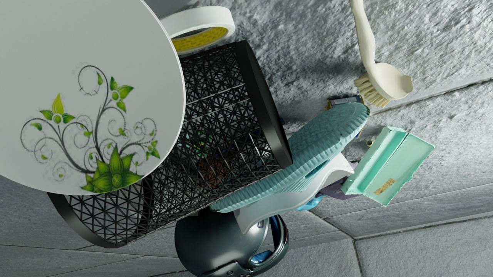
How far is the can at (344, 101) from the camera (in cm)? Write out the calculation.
Edge pixels: (356, 95), (357, 138)
Actual size parallel to the image plane ≈ 7.9 cm
Apparent size = √((357 - 356)² + (138 - 95)²) = 43 px
Focal length ≈ 350 px
Depth = focal length · actual size / apparent size = 350 · 7.9 / 43 = 64.3 cm
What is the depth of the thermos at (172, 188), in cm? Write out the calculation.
Edge pixels: (135, 215), (219, 158)
Actual size parallel to the image plane ≈ 22.4 cm
Apparent size = √((219 - 135)² + (215 - 158)²) = 102 px
Depth = focal length · actual size / apparent size = 350 · 22.4 / 102 = 76.9 cm
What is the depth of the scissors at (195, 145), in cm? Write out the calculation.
Edge pixels: (177, 141), (207, 156)
Actual size parallel to the image plane ≈ 6.8 cm
Apparent size = √((207 - 177)² + (156 - 141)²) = 34 px
Depth = focal length · actual size / apparent size = 350 · 6.8 / 34 = 70.0 cm
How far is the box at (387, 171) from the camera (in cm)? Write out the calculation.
Edge pixels: (340, 189), (434, 147)
Actual size parallel to the image plane ≈ 23.2 cm
Apparent size = √((434 - 340)² + (189 - 147)²) = 103 px
Depth = focal length · actual size / apparent size = 350 · 23.2 / 103 = 78.8 cm
